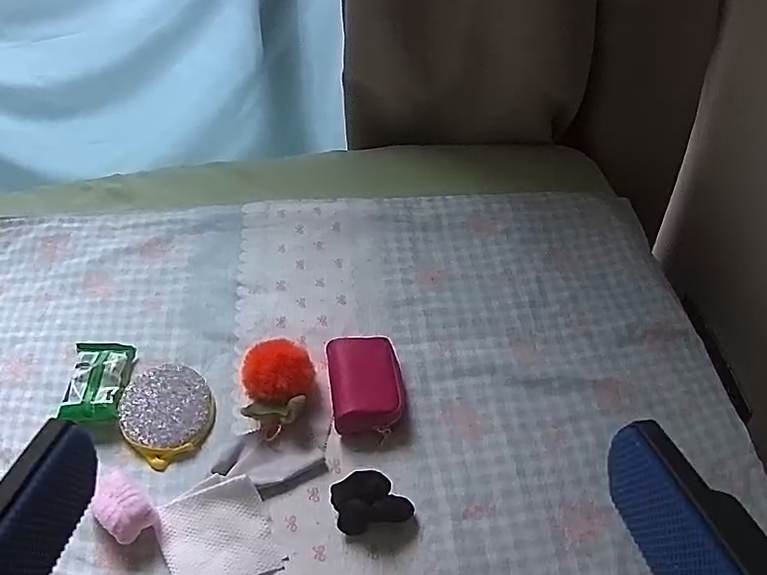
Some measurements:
Does the fluffy orange pom-pom at (278, 370) have a width above 3 cm? yes
Picture-wise, does getting the grey cloth at (289, 459) to the fluffy orange pom-pom at (278, 370) require moving it down or up? up
